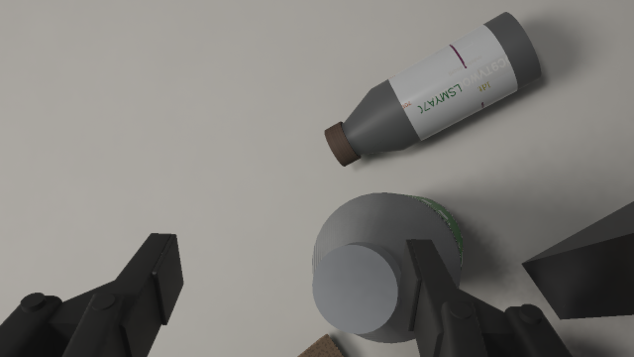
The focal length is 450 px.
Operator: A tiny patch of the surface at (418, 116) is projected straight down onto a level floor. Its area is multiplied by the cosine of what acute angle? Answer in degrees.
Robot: Approx. 33°
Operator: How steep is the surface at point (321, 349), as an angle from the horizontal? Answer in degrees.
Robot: Approx. 45°
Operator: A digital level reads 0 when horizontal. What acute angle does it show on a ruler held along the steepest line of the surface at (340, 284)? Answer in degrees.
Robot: Approx. 0°
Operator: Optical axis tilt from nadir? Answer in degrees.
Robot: Approx. 19°
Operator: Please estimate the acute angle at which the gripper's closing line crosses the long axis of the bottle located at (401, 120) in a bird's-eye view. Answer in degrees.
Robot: Approx. 28°
